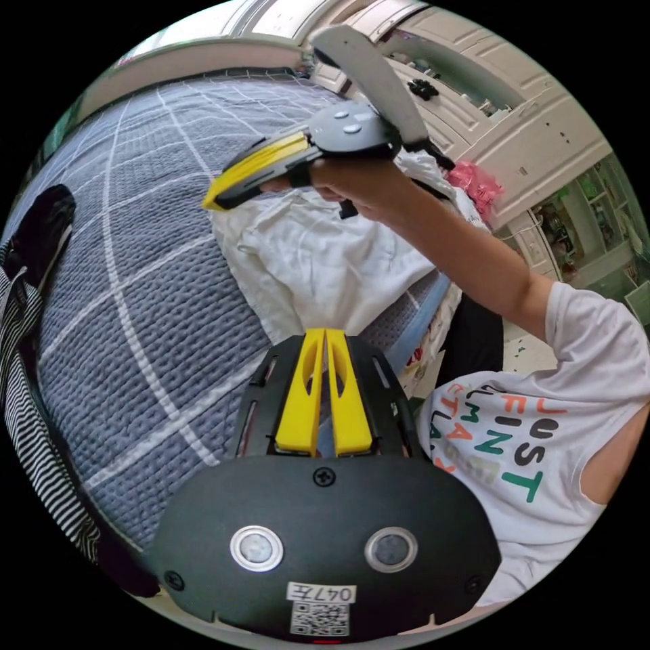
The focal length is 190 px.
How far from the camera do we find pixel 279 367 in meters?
0.09

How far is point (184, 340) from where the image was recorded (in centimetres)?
13.8

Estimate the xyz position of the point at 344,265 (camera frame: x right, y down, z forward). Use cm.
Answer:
(2.3, -8.6, 24.6)

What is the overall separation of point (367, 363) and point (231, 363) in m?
0.12

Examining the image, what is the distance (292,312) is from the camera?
0.19m

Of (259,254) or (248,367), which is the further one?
(259,254)

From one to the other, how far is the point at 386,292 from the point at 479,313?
1.116 feet

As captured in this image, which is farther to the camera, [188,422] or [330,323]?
[330,323]

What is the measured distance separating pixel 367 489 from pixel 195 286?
0.646 feet

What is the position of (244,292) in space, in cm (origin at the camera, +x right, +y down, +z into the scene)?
(-8.2, -3.6, 17.5)

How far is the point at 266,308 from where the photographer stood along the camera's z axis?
7.10 inches

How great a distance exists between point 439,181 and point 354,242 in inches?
20.22

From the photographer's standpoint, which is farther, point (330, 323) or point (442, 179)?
point (442, 179)

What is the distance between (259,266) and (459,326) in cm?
48.5

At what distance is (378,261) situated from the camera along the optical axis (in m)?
0.28

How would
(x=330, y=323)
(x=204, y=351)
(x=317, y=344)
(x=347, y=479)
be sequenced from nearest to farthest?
1. (x=347, y=479)
2. (x=317, y=344)
3. (x=204, y=351)
4. (x=330, y=323)

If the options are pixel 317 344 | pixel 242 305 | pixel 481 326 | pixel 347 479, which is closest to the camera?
pixel 347 479

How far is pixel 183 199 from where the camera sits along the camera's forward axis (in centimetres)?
16.9

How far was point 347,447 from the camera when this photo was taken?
60mm

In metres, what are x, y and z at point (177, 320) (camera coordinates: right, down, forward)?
(-0.134, -0.008, 0.138)

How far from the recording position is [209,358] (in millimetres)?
145

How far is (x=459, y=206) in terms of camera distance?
499 millimetres

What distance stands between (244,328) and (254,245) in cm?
9.8
